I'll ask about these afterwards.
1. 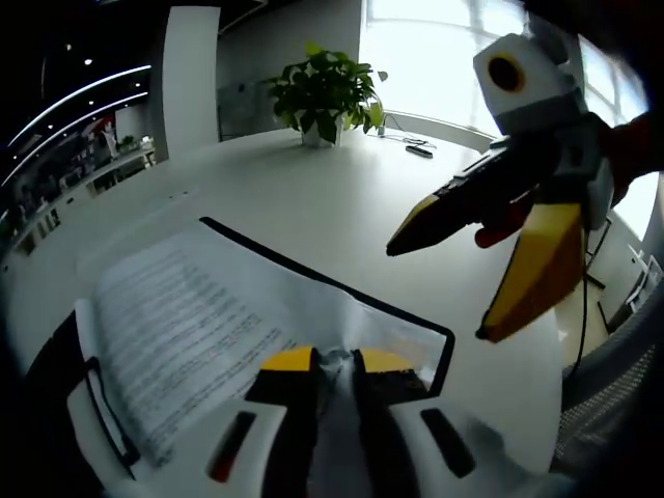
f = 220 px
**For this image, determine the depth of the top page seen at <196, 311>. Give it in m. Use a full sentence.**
Relative to the camera, the top page seen at <196, 311> sits at a depth of 0.135m.

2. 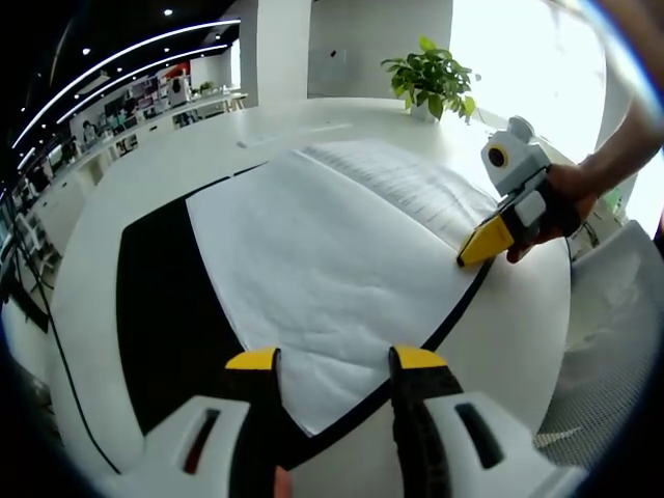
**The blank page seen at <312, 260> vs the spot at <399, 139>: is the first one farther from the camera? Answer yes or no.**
No.

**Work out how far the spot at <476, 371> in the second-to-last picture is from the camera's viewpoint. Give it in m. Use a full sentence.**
The spot at <476, 371> in the second-to-last picture lies at roughly 0.112m from the camera.

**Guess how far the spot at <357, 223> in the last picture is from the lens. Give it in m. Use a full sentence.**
The picture puts the spot at <357, 223> in the last picture at a depth of 0.203m.

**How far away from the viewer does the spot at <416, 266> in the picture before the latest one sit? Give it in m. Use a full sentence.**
The spot at <416, 266> in the picture before the latest one has a depth from the camera of 0.203m.

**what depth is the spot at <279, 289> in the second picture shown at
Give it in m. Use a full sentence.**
Measured from the camera, the spot at <279, 289> in the second picture shown is 0.154m away.

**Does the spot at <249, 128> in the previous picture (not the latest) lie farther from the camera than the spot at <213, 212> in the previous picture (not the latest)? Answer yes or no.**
Yes.

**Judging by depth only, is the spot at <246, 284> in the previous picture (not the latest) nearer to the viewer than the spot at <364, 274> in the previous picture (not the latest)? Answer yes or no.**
Yes.

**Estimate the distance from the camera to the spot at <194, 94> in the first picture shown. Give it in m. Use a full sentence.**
The estimated depth of the spot at <194, 94> in the first picture shown from the camera is 1.696m.

